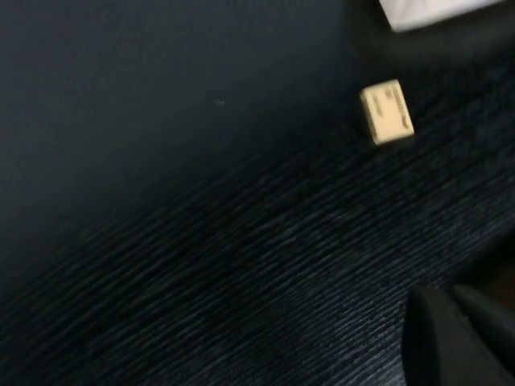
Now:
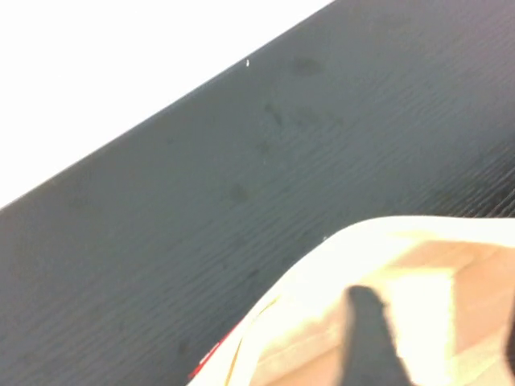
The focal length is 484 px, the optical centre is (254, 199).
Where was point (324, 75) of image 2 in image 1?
out of view
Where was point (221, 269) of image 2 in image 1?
out of view
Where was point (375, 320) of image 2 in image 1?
on the gripper
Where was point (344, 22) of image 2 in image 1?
out of view
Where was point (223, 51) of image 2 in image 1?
out of view
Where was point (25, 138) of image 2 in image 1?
out of view
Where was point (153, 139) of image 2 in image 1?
out of view
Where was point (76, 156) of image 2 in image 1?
out of view
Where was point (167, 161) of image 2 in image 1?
out of view
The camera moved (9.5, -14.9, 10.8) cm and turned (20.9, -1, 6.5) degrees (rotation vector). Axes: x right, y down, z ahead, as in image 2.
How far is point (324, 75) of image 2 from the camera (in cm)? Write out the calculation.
Same point in image 1: out of view, so can't triangulate
Depth by eye ≈ 35.9 cm
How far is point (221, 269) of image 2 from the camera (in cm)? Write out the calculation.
Same point in image 1: out of view, so can't triangulate
Depth by eye ≈ 29.4 cm
